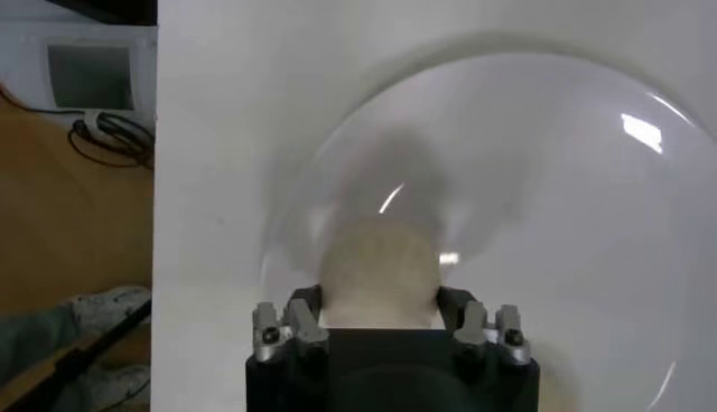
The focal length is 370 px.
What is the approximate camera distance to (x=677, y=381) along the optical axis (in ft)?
0.834

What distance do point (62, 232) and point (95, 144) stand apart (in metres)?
0.311

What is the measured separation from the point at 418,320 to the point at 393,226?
2.28 inches

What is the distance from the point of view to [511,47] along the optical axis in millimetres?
248

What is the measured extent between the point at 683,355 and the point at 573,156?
15.8 centimetres

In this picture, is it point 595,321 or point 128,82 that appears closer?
point 595,321

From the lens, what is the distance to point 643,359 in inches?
10.01

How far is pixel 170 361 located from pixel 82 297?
0.936 metres

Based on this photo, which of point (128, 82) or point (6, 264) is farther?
point (6, 264)

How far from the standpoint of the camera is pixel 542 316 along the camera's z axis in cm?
25.5

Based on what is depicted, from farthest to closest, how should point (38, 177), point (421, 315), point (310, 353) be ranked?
point (38, 177) > point (421, 315) > point (310, 353)

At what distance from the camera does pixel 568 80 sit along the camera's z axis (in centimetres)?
22.4

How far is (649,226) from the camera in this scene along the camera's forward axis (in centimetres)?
24.5

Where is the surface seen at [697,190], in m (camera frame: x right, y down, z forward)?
(0.211, -0.012, 0.233)

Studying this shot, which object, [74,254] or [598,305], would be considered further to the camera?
[74,254]

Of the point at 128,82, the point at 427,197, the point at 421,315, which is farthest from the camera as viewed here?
the point at 128,82

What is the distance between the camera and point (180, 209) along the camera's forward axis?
258 millimetres

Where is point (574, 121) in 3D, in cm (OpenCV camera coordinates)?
(13.4, -5.6, 23.4)

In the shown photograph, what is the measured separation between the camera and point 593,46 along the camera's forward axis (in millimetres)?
247

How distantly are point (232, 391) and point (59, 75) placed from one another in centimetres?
83.7

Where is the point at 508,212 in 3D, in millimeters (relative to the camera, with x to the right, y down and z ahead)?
(98, 1, 250)

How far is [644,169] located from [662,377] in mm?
145

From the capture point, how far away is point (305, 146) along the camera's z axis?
0.835 ft
